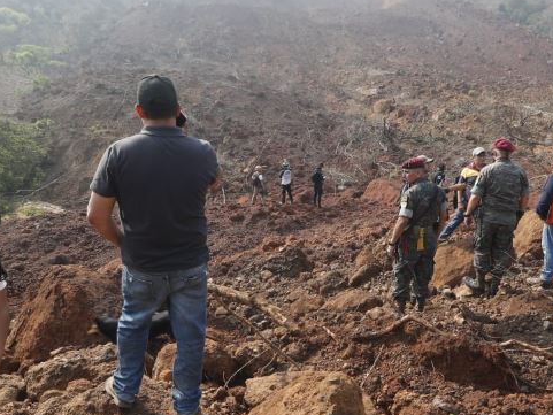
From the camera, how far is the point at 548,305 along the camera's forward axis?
4.10m

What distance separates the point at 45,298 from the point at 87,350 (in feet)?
4.16

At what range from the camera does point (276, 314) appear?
451cm

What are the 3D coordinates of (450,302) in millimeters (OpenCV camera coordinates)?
(1799, 988, 4838)

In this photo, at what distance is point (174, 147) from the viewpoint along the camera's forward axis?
2246mm

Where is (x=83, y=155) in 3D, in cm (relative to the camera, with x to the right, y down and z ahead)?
(-700, -183, 1842)

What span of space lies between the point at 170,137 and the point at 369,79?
82.8 ft

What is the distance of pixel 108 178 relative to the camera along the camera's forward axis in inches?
87.4

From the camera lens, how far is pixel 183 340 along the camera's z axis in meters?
2.35

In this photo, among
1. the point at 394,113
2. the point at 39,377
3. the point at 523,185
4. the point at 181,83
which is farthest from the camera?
the point at 181,83

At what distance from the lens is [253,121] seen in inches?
794

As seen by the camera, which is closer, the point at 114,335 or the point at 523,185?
the point at 114,335

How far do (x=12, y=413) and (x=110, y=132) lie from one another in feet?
58.6

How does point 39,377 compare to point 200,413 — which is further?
point 39,377

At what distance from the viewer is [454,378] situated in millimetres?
3151

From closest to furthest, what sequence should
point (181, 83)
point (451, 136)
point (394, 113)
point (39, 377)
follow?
point (39, 377) → point (451, 136) → point (394, 113) → point (181, 83)

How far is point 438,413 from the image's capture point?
2.71 m

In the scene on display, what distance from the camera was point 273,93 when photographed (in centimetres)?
2304

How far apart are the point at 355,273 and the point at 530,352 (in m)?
2.98

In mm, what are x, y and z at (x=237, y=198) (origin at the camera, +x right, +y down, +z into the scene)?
(-1132, -239, 14652)

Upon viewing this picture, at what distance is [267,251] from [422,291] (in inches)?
168

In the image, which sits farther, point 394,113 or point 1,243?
point 394,113

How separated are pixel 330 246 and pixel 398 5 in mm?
41571
